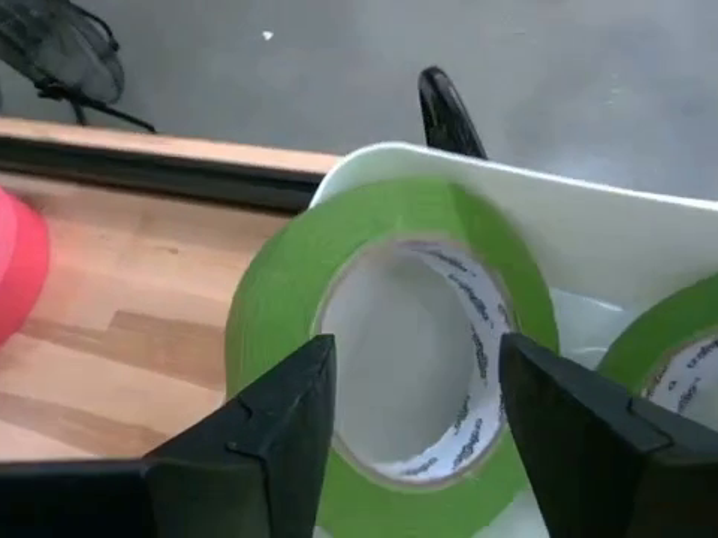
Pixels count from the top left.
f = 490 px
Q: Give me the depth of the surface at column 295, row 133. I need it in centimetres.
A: It's roughly 145 cm from the lens.
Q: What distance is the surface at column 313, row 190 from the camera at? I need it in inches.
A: It's 10 in away.
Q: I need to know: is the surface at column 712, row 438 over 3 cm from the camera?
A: Yes
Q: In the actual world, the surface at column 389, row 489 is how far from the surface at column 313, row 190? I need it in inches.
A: ~7 in
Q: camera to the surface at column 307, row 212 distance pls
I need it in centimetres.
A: It's roughly 15 cm from the lens.
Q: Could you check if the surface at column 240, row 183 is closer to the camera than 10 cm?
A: No
